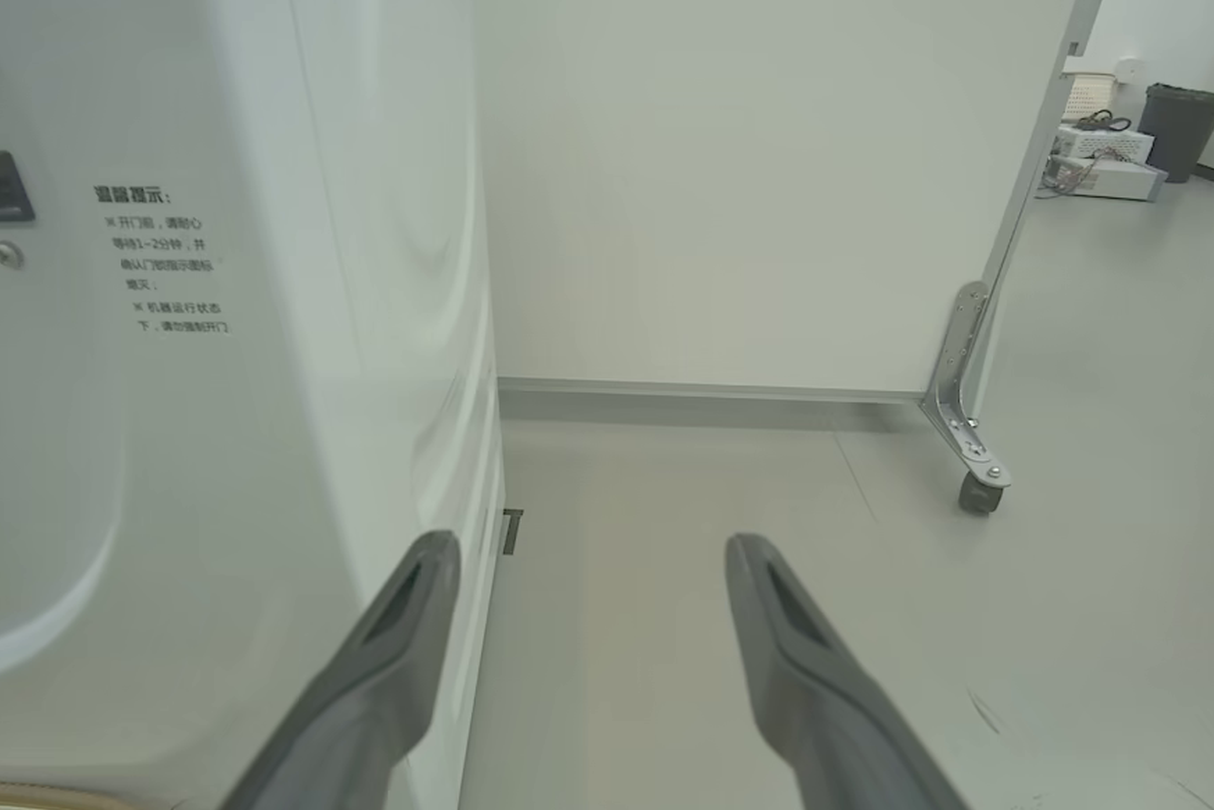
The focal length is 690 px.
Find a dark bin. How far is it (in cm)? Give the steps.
Pixel: (1181, 116)
Opposite edges: (1139, 126), (1207, 140)
Size in the image = √((1207 − 1139)² + (140 − 126)²) = 69 px
True size ≈ 21.1 cm
Distance from the camera = focal length × true size / size in the image = 690 × 21.1 / 69 = 211.0 cm
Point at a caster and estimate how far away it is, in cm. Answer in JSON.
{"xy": [983, 494], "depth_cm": 76.5}
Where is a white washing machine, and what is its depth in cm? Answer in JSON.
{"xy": [49, 522], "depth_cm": 27.2}
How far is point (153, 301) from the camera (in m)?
0.200
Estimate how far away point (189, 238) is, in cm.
18.9
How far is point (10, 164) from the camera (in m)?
0.191
